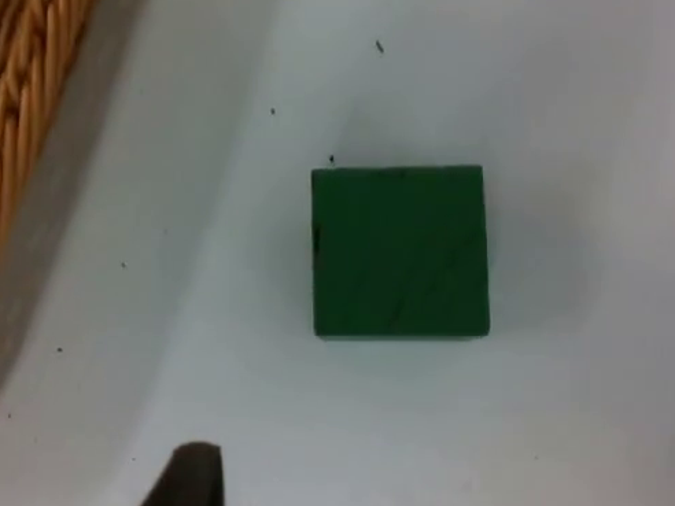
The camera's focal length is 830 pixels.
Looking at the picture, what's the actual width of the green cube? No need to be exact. Around 5cm across.
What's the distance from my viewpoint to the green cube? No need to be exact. 24cm, roughly.
